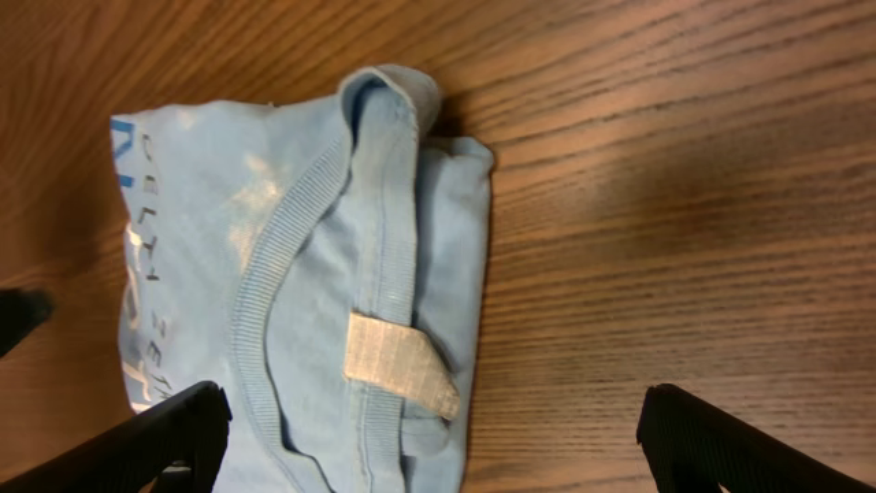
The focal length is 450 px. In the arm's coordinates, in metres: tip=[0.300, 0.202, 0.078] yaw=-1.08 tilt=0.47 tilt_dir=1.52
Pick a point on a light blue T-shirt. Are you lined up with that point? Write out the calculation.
Light blue T-shirt: pixel (308, 211)
Where the gripper would land: (526, 294)
Error right in the picture ≈ -0.081 m
Error up in the picture ≈ 0.032 m
Picture right, in the arm's axes = (cos(yaw), sin(yaw)) = (cos(-1.08), sin(-1.08)) = (0.471, -0.882)
Picture up, in the arm's axes = (-sin(yaw), cos(yaw)) = (0.882, 0.471)
Move = error right * picture right + error up * picture up = -0.081 * (0.471, -0.882) + 0.032 * (0.882, 0.471) = (-0.010, 0.087) m
New position = tip + move = (0.300, 0.202) + (-0.010, 0.087) = (0.290, 0.289) m
Length of the move = sqrt((-0.010)^2 + 0.087^2) = 0.088 m
Lined up (within 0.02 m)? 0.088 >= 0.02, so no
